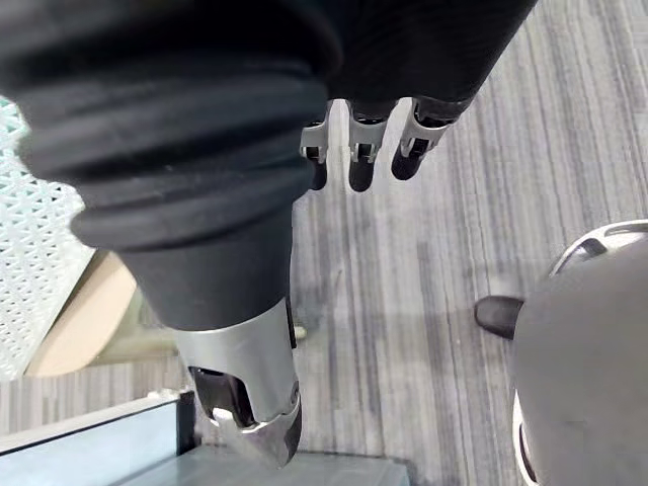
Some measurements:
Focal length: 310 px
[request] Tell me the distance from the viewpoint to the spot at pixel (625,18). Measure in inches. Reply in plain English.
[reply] From where the picture was taken, the spot at pixel (625,18) is about 19.8 in away.
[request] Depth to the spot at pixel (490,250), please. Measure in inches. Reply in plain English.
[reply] The z-distance from the camera to the spot at pixel (490,250) is 21.3 in.
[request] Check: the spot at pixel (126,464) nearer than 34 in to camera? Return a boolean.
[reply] true
